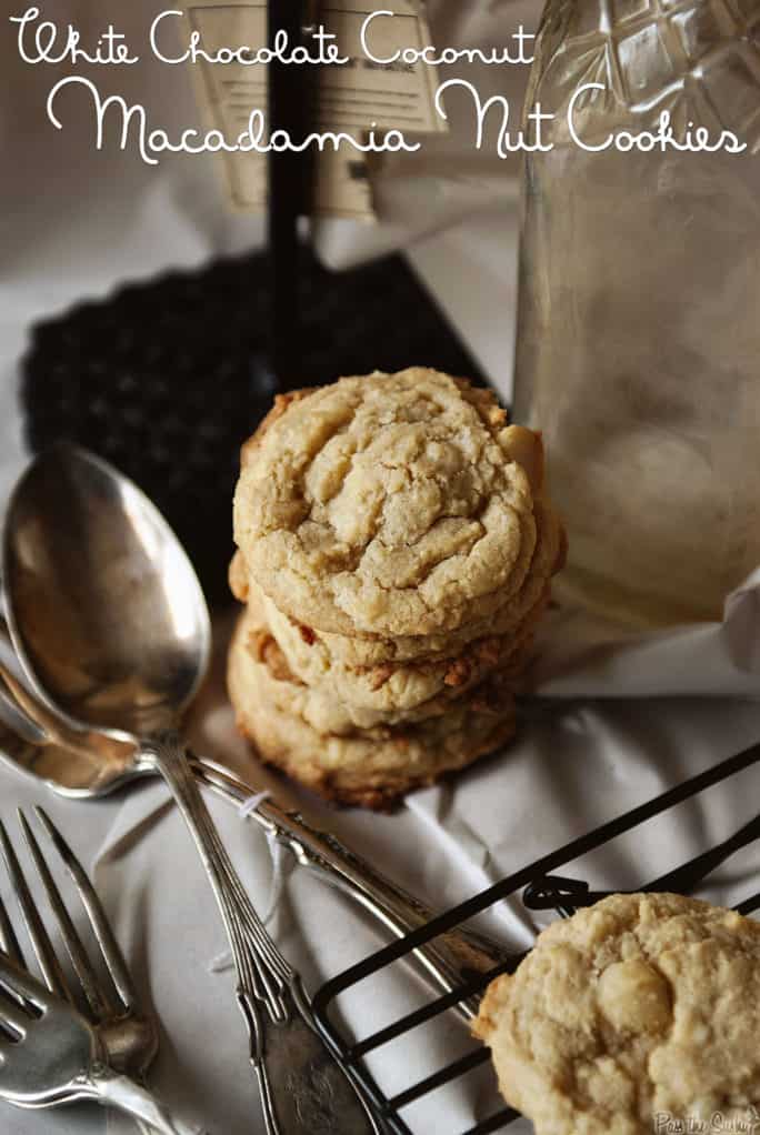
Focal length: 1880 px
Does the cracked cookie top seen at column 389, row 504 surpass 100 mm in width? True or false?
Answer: false
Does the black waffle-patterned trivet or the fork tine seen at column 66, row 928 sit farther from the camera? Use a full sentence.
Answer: Depth comparison of the black waffle-patterned trivet and the fork tine seen at column 66, row 928: the farther is the black waffle-patterned trivet.
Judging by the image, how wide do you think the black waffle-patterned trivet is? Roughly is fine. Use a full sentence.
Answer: The estimated width of the black waffle-patterned trivet is 120 mm.
